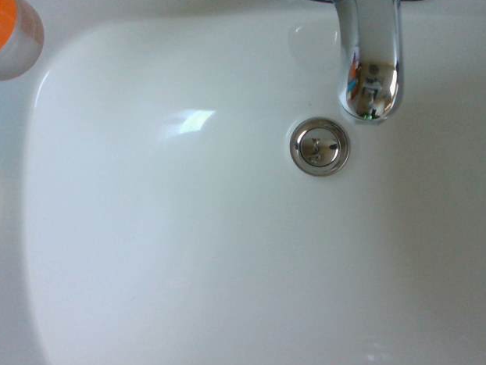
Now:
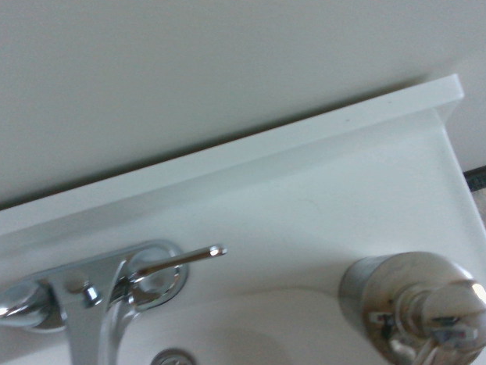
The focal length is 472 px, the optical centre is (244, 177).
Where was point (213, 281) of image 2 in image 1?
out of view
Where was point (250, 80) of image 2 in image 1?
out of view
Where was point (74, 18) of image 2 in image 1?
out of view
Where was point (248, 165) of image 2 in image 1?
out of view
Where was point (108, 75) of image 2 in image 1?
out of view
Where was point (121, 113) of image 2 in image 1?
out of view
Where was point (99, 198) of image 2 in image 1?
out of view
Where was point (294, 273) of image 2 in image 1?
out of view
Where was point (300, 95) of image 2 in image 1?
out of view
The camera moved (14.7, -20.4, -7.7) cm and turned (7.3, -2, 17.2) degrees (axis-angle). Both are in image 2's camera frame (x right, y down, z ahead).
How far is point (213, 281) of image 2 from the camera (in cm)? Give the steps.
Same point in image 1: out of view, so can't triangulate
Depth by eye ≈ 37.4 cm
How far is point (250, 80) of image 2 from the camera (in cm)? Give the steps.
Same point in image 1: out of view, so can't triangulate
Depth by eye ≈ 27.9 cm
